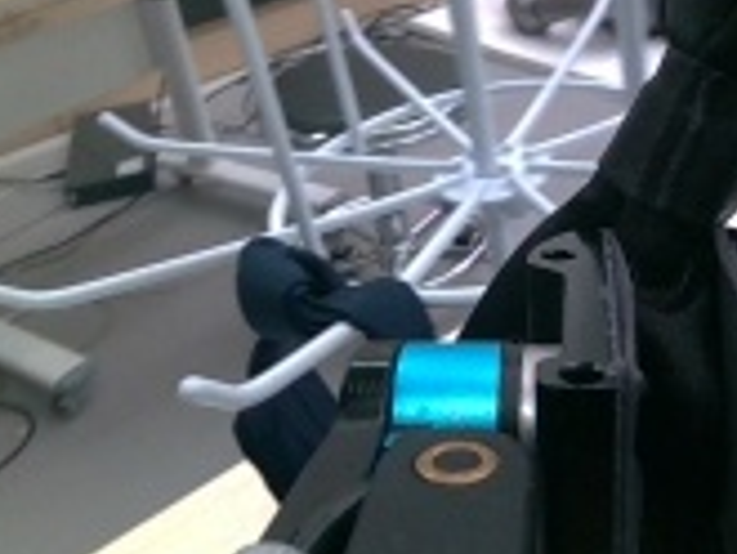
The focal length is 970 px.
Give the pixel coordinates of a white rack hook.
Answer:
[230,390]

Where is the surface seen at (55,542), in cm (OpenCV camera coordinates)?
(-39.3, 34.5, 136.8)

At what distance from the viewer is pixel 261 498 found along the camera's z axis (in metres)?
0.457

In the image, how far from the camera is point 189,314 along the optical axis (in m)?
1.769

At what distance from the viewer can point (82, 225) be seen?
2.110 meters

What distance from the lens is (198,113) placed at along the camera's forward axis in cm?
205.5

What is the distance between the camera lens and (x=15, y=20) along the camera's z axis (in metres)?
1.756

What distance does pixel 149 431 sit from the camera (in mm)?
1522

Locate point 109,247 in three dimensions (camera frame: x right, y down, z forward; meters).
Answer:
(-0.482, -0.057, 2.007)

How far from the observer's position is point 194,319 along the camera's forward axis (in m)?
1.749

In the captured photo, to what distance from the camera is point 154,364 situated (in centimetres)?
166.2
